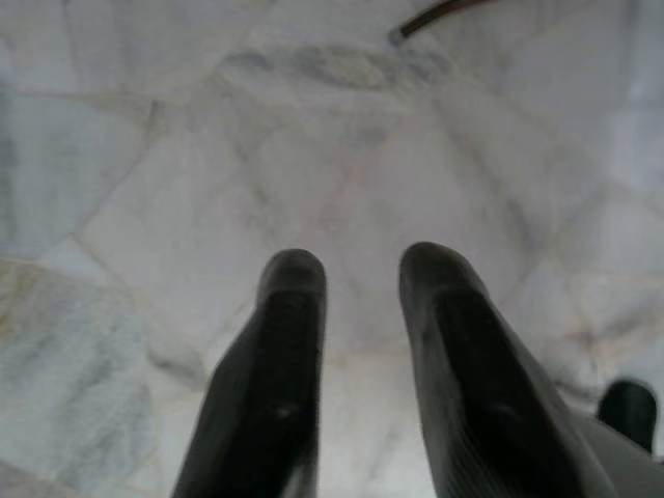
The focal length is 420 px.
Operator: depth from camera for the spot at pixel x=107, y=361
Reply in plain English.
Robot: Somewhere near 27 inches.
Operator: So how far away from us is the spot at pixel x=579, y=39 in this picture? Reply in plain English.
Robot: Around 28 inches.
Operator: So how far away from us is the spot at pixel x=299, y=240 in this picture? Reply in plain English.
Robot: Approximately 27 inches.
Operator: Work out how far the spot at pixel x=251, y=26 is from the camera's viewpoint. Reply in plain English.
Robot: About 30 inches.
